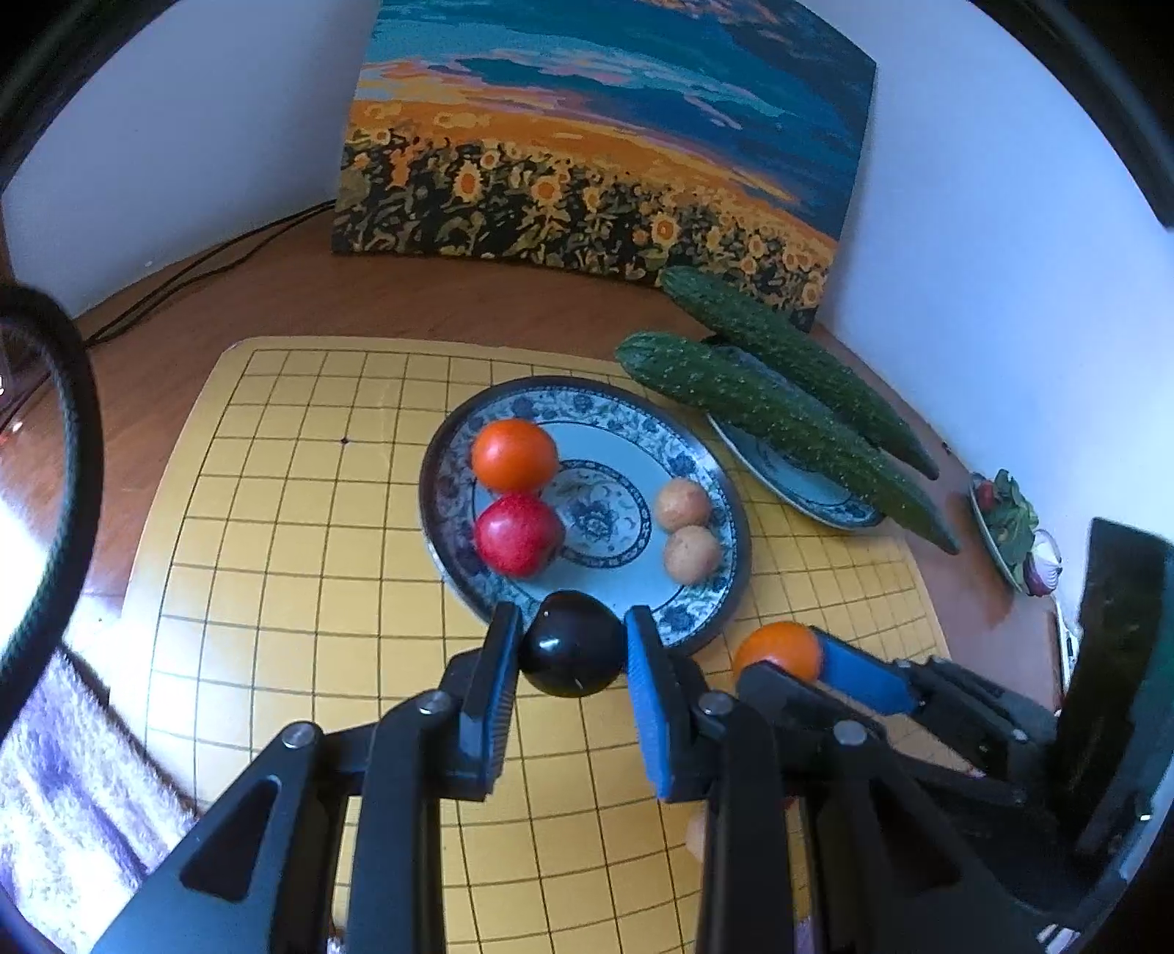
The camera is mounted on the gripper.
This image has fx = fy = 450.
How wide is the red apple at pixel (515, 531) from the gripper's point of view? (in cm) Answer in a sentence.
I'd put it at 2.9 cm.
Is the blue patterned plate at pixel (621, 448) nearer the camera than the orange tomato at pixel (515, 455), or is it the reverse? Answer in a sentence.
The orange tomato is closer to the camera.
